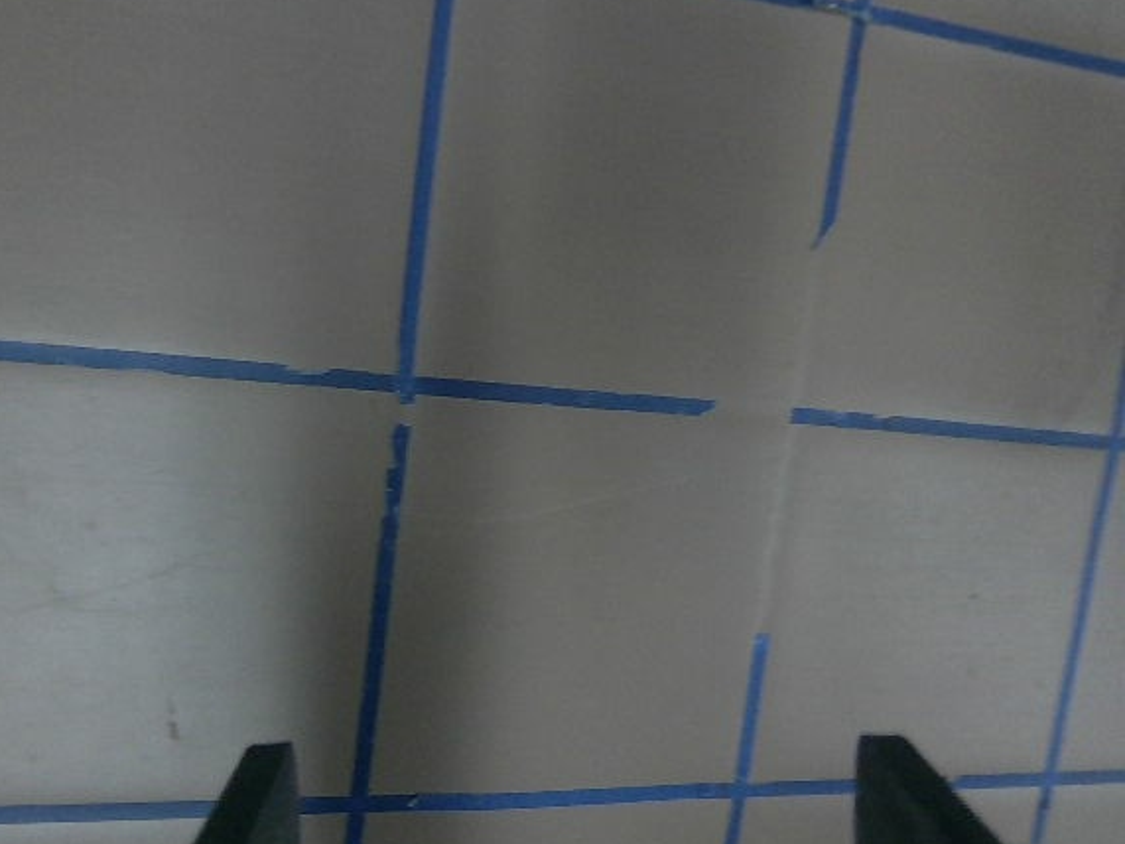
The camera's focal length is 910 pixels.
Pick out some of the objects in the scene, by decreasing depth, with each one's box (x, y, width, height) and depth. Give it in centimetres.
1. blue tape: [747, 779, 108, 20], 59.2 cm
2. blue tape: [871, 6, 254, 71], 57.7 cm
3. blue tape: [368, 783, 365, 29], 56.9 cm
4. blue tape: [790, 408, 319, 42], 55.7 cm
5. blue tape: [301, 797, 60, 19], 51.0 cm
6. blue tape: [416, 377, 301, 39], 49.9 cm

